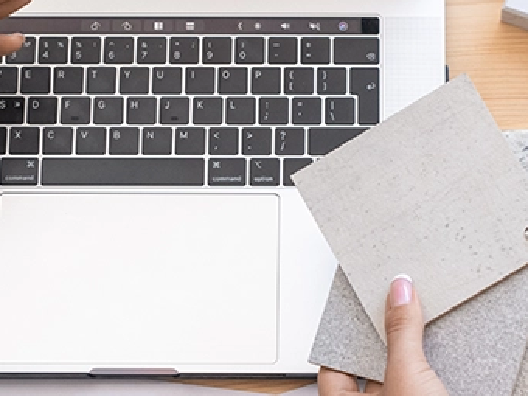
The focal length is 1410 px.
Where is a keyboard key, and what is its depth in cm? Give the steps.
Pixel: (123, 171)
Endpoints: (42, 171), (202, 171)
Size in the image = 202 − 42 = 160 px
Actual size ≈ 9.2 cm
Distance from the camera = focal length × actual size / size in the image = 1410 × 9.2 / 160 = 81.1 cm
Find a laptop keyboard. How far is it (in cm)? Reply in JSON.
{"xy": [162, 104], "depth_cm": 82.1}
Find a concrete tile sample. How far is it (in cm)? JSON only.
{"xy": [427, 205], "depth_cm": 74.1}
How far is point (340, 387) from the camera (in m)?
0.75
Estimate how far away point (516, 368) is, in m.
0.72
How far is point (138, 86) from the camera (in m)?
0.82
